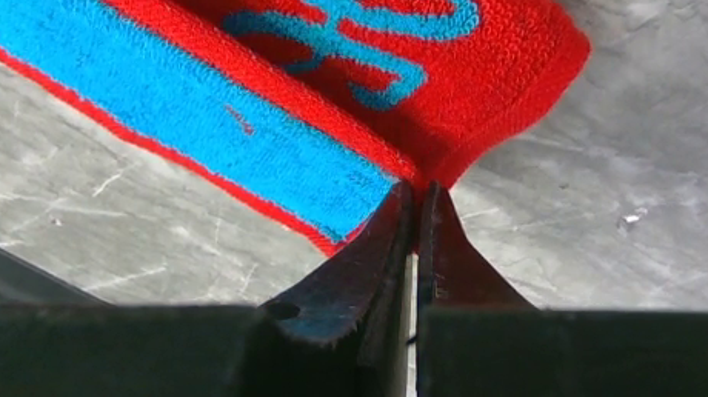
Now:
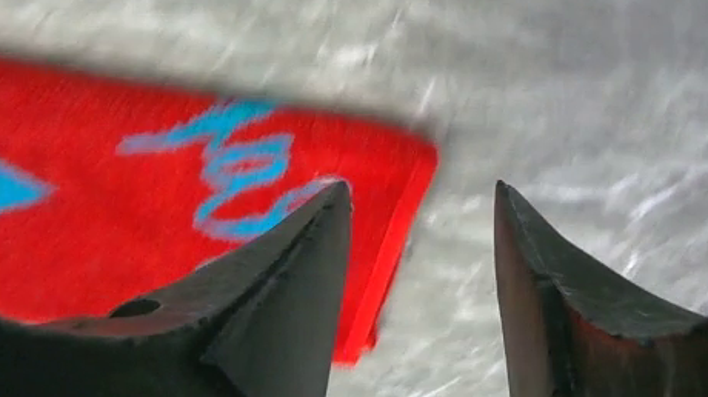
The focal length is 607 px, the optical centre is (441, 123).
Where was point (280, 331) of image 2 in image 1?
on the gripper
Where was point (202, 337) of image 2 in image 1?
on the gripper
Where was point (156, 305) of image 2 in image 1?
on the gripper
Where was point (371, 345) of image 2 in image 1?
hidden
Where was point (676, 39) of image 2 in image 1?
out of view
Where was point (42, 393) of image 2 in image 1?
on the gripper
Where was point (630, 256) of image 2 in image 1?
out of view
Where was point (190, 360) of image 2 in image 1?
on the gripper
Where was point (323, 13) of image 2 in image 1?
out of view
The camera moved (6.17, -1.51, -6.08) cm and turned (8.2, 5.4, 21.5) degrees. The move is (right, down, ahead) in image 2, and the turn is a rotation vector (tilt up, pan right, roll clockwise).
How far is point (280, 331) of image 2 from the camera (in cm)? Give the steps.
In image 1: it moves with the camera, so can't triangulate
Depth by eye ≈ 8.9 cm
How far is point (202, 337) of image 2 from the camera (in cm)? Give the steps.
In image 1: it moves with the camera, so can't triangulate
Depth by eye ≈ 6.3 cm
